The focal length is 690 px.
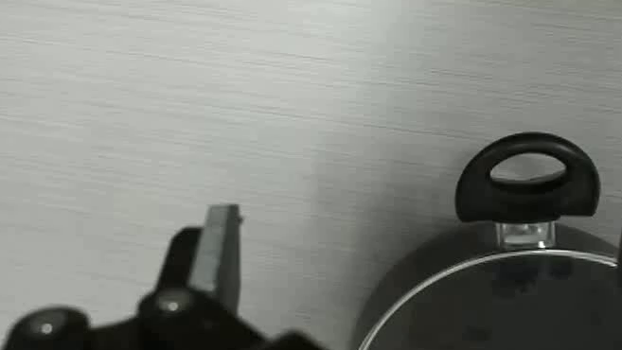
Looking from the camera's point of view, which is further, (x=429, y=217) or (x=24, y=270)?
(x=24, y=270)

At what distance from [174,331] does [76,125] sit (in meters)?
0.49

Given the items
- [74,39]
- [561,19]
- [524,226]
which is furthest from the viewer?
[74,39]

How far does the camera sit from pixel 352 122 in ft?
1.74

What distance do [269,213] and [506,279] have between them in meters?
0.19

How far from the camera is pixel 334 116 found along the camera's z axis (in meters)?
0.53

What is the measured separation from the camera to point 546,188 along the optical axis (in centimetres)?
43.8

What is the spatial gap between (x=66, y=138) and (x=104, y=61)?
7.2 cm

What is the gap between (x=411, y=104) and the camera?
1.707 feet

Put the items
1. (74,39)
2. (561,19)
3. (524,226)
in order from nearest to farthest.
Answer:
1. (524,226)
2. (561,19)
3. (74,39)

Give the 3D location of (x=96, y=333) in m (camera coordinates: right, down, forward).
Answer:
(-0.035, 0.026, 0.114)

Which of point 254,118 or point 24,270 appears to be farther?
point 24,270

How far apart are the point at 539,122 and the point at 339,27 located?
0.532ft

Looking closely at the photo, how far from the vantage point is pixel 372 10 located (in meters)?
0.51

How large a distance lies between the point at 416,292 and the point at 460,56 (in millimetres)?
178

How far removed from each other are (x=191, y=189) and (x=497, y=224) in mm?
243

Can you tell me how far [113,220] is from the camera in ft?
1.89

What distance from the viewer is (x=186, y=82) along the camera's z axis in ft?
1.78

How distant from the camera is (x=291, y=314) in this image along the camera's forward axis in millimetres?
567

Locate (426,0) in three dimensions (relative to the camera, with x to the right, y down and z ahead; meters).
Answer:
(0.084, -0.127, 0.504)

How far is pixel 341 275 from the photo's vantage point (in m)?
0.56

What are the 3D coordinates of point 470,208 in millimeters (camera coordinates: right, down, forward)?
(101, 21, 443)

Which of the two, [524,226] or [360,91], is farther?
[360,91]
